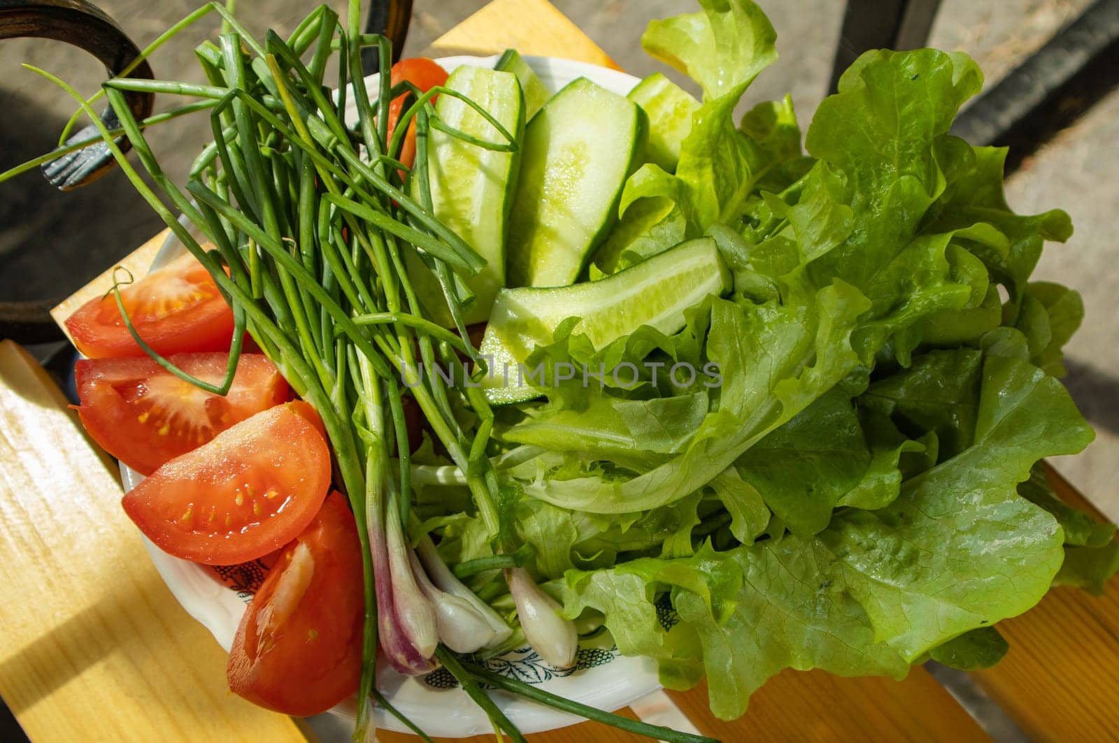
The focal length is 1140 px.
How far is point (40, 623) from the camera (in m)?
0.432
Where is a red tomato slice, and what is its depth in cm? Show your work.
Location: (305, 621)
Edges: (278, 711), (343, 496)
Span in the image = √((343 − 278)² + (711 − 496)²) = 225 px
Actual span ≈ 7.0 cm
Distance = focal length × actual span / span in the image = 1140 × 7.0 / 225 = 35.5 cm
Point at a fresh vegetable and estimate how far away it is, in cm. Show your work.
Location: (473, 184)
Edges: (453, 323), (485, 68)
Span in the image = √((485 − 453)² + (323 − 68)²) = 257 px
Actual span ≈ 9.1 cm
Distance = focal length × actual span / span in the image = 1140 × 9.1 / 257 = 40.4 cm
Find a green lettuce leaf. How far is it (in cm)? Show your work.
Location: (966, 521)
Edges: (883, 639), (1062, 386)
Span in the image = √((1062 − 883)² + (639 − 386)²) = 310 px
Actual span ≈ 9.2 cm
Distance = focal length × actual span / span in the image = 1140 × 9.2 / 310 = 33.8 cm
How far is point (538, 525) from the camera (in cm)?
36.4
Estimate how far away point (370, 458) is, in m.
0.367
